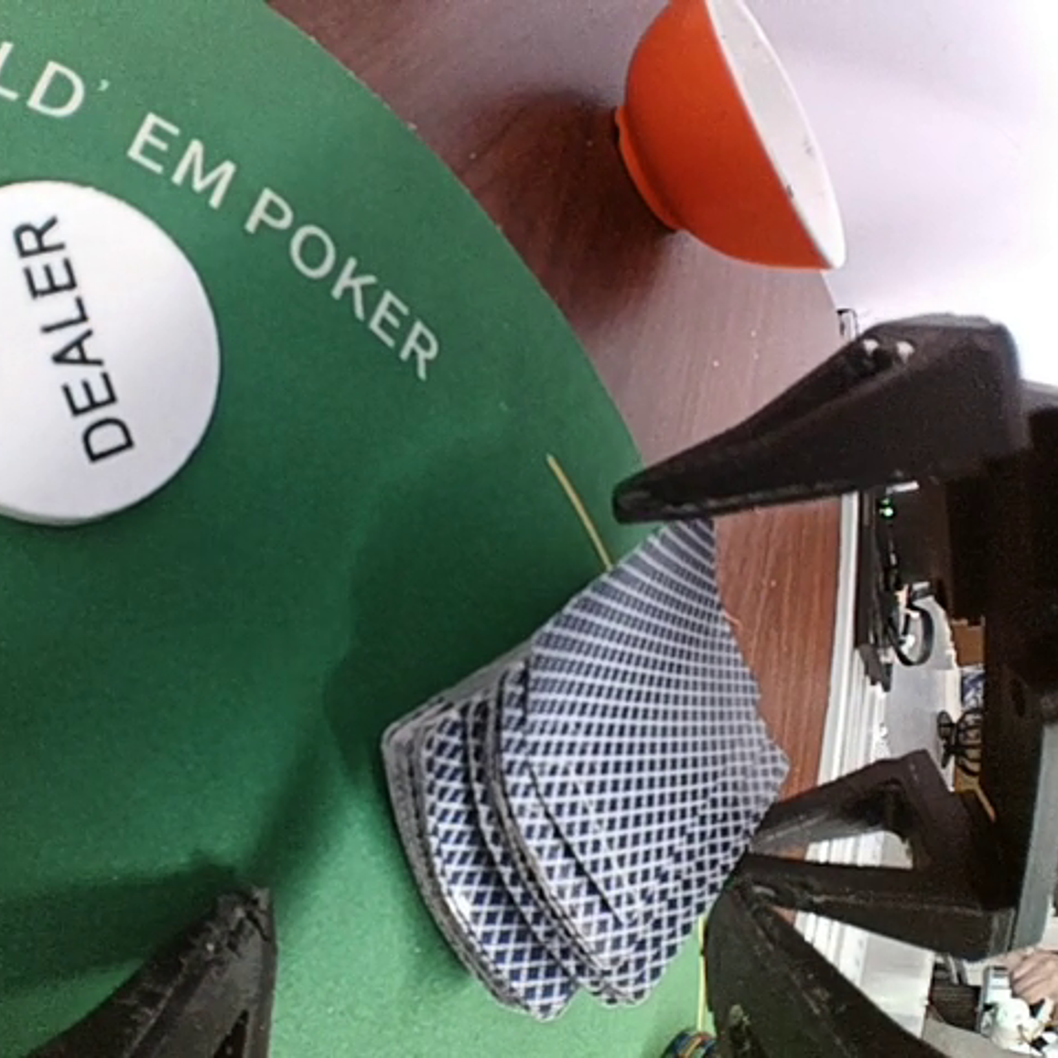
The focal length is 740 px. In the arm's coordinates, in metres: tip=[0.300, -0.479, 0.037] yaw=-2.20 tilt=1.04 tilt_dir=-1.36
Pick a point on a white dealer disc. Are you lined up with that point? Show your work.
White dealer disc: pixel (51, 325)
Spot straight below the gripper: (366, 900)
Gap right in the picture ≈ -0.063 m
Gap up in the picture ≈ 0.076 m
Picture right, in the arm's axes = (cos(yaw), sin(yaw)) = (cos(-2.20), sin(-2.20)) = (-0.589, -0.808)
Picture up, in the arm's axes = (-sin(yaw), cos(yaw)) = (0.808, -0.589)
Move = gap right × picture right + gap up × picture up = -0.063 × (-0.589, -0.808) + 0.076 × (0.808, -0.589) = (0.099, 0.006) m
Goal = tip + move = (0.300, -0.479) + (0.099, 0.006) = (0.399, -0.473) m
Distance to move = √(0.099² + 0.006²) = 0.099 m
Lined up (within 0.02 m)? 0.099 ≥ 0.02, so no
